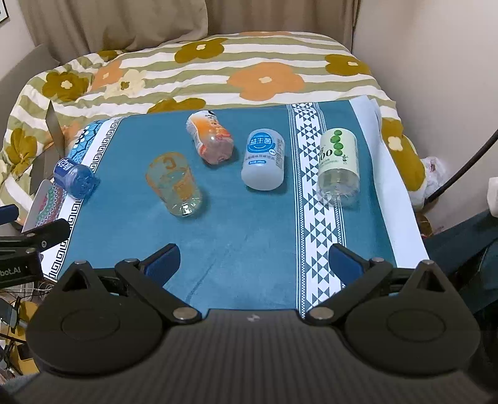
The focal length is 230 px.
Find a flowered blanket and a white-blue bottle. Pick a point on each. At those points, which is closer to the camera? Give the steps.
Flowered blanket: pixel (244, 69), depth ≈ 88.0 cm
White-blue bottle: pixel (261, 173), depth ≈ 31.2 cm
Compare the depths: 31.2 < 88.0
Answer: white-blue bottle
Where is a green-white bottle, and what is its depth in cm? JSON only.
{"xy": [338, 159], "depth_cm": 30.1}
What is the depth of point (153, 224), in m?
0.334
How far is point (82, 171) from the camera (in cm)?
34.2
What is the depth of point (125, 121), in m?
0.481
